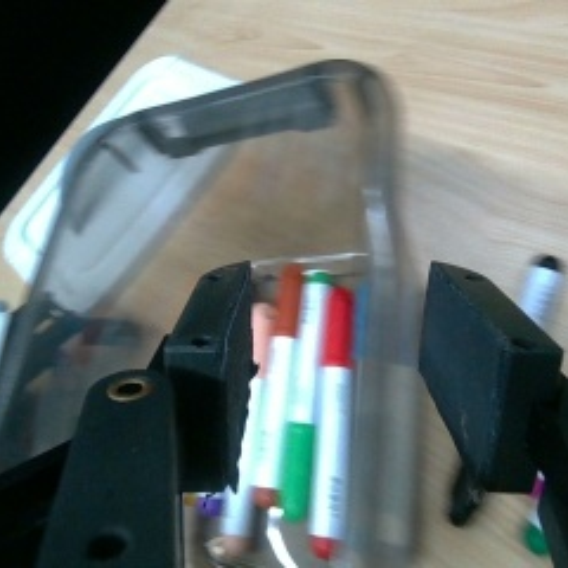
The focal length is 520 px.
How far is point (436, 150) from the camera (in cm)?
32.2
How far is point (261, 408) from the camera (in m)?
0.275
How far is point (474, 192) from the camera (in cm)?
29.8
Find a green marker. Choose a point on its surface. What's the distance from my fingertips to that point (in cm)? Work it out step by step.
Where the fingertips would meet: at (328, 313), depth: about 11.2 cm
Green marker: at (301, 431), depth: about 26.1 cm
Forward = object depth - fingertip depth = 26.1 - 11.2 = 14.9 cm
Right of the fingertips: about -0.2 cm
Down from the fingertips: about 6.9 cm
Straight-line distance = sqrt(forward^2 + right^2 + down^2) = sqrt(14.9^2 + (-0.2)^2 + 6.9^2) = 16.4 cm
